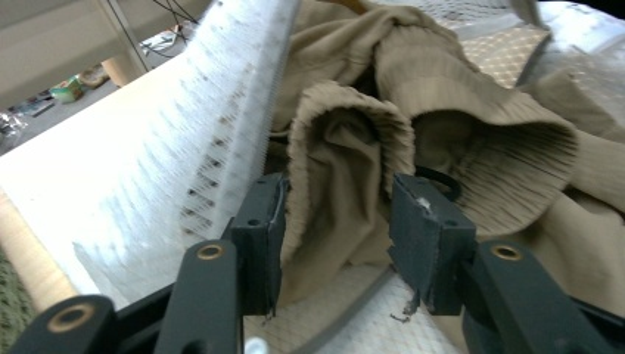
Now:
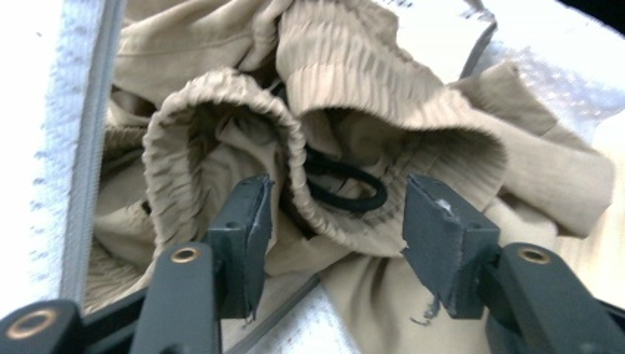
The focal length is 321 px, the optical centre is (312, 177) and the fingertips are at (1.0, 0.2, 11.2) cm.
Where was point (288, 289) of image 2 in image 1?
[366, 280]
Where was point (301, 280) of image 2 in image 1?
[377, 271]
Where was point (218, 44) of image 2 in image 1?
[319, 67]
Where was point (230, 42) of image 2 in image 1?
[328, 64]
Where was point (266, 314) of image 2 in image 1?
[347, 304]
